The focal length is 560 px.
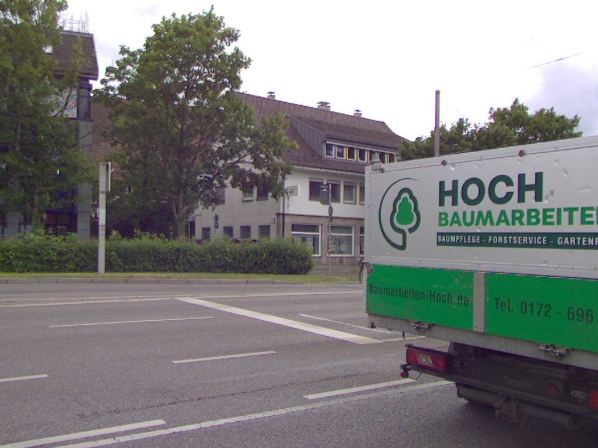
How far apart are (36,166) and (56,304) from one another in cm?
1733

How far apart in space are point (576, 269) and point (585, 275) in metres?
0.04

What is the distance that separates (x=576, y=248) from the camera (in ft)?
9.12

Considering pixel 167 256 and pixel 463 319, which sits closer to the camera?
pixel 463 319

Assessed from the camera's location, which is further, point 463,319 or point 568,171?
point 463,319

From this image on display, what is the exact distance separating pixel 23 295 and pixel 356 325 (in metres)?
10.4

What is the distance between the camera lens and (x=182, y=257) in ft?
75.0

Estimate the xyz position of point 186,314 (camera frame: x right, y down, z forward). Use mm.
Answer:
(-2035, 1571, 9873)

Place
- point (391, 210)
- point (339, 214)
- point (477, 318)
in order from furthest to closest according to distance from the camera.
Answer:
point (339, 214) > point (391, 210) > point (477, 318)

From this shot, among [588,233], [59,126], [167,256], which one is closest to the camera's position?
[588,233]

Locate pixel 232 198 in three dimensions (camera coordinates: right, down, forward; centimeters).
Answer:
(-496, -179, 4051)

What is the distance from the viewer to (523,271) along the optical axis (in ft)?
9.66

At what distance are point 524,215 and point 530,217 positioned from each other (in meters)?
0.03

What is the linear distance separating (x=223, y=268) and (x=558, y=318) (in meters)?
19.9

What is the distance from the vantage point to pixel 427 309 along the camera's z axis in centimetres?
337

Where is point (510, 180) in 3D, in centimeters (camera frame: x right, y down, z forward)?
(104, -21, 300)

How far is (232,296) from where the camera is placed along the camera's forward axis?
13.0 metres

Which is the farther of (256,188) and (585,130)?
(256,188)

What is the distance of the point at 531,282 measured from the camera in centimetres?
294

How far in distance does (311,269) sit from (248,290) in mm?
10474

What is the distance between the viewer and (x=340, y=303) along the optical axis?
3889 mm

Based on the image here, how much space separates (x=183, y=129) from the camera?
32505 mm

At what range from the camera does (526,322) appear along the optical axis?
2945 mm
